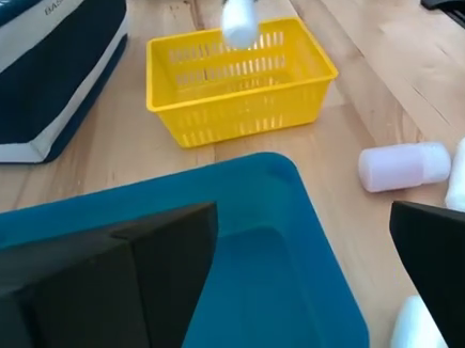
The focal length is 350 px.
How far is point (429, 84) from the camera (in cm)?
36.3
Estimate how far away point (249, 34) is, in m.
0.255
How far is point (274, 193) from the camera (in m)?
0.234
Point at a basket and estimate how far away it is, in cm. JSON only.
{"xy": [236, 82], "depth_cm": 36.8}
